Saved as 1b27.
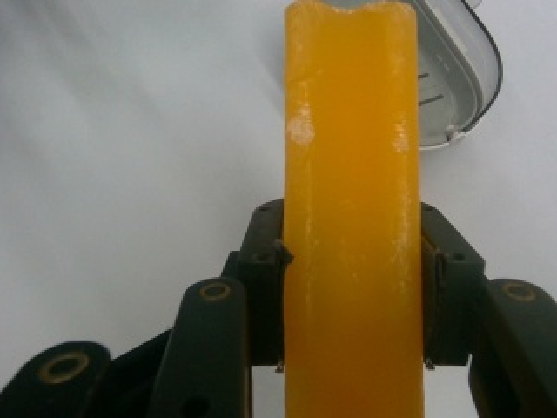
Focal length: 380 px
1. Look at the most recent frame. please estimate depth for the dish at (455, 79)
8.0 in
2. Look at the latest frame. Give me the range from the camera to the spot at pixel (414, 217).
3.2 in
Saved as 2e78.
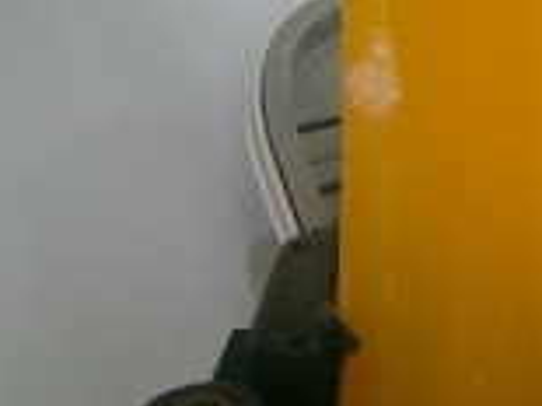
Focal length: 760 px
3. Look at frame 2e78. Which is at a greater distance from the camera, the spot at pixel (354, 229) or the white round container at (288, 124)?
The white round container at (288, 124)
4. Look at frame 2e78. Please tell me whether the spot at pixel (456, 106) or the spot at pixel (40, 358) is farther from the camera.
The spot at pixel (40, 358)
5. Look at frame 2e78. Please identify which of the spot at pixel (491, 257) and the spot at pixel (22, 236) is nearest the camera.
The spot at pixel (491, 257)
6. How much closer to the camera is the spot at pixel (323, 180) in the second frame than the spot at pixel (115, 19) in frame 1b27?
3.7 in
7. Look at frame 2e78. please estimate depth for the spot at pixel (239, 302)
8.7 in
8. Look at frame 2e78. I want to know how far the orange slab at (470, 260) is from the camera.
3.1 in
